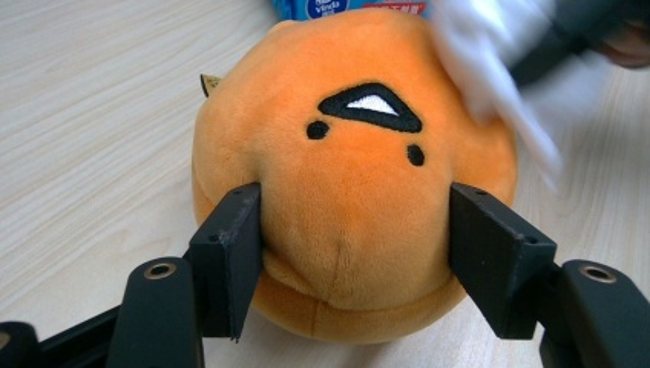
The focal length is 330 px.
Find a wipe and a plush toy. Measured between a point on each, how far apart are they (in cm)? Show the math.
Wipe: at (489, 69), depth ≈ 9.0 cm
Plush toy: at (353, 190), depth ≈ 7.6 cm
Gap across the image ≈ 5.0 cm
Depth gap = 9.0 - 7.6 = 1.4 cm
Distance = sqrt(gap across the image^2 + depth gap^2) = sqrt(5.0^2 + 1.4^2) = 5.2 cm
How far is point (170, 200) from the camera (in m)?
0.180
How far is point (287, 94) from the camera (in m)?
0.087
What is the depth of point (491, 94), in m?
0.091
